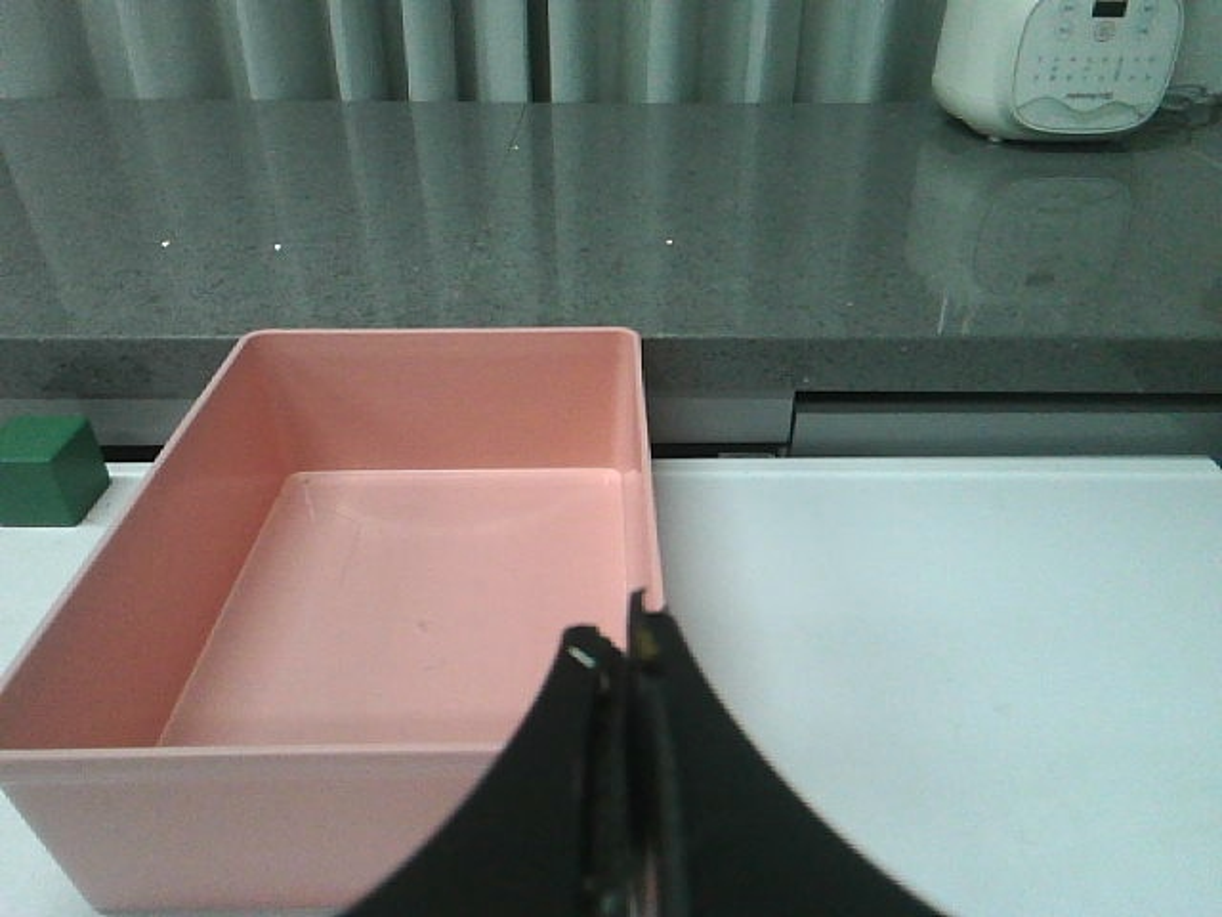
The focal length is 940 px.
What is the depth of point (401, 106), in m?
1.073
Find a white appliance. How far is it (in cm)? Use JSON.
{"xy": [1081, 67], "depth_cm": 86.6}
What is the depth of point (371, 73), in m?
1.125
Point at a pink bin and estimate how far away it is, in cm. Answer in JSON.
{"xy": [115, 679], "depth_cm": 40.2}
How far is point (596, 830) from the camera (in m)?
0.075
